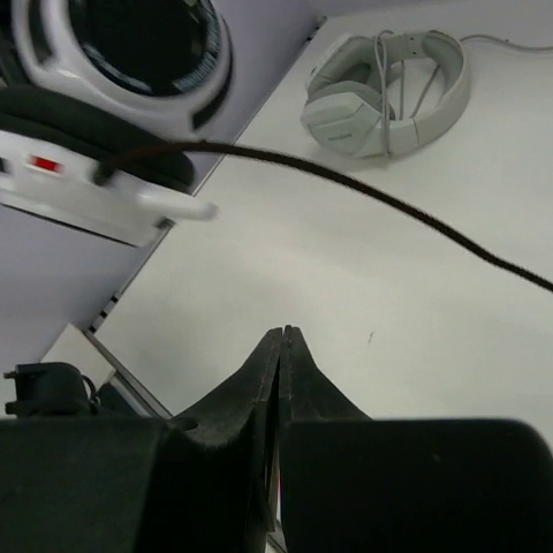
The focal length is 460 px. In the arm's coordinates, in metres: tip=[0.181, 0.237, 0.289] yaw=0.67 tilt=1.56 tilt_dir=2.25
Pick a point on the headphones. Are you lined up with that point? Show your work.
Headphones: pixel (342, 118)
Going straight down, the gripper lands at: (483, 504)
Error right in the image ≈ -0.034 m
Error up in the image ≈ 0.393 m
Image right, in the arm's axes = (cos(yaw), sin(yaw)) = (cos(0.67), sin(0.67)) = (0.784, 0.621)
Image up, in the arm's axes = (-sin(yaw), cos(yaw)) = (-0.621, 0.784)
Move = error right × image right + error up × image up = -0.034 × (0.784, 0.621) + 0.393 × (-0.621, 0.784) = (-0.271, 0.287) m
New position = tip + move = (0.181, 0.237) + (-0.271, 0.287) = (-0.090, 0.524) m
Length of the move = √((-0.271)² + 0.287²) = 0.395 m
Lined up (within 0.02 m)? 0.395 ≥ 0.02, so no
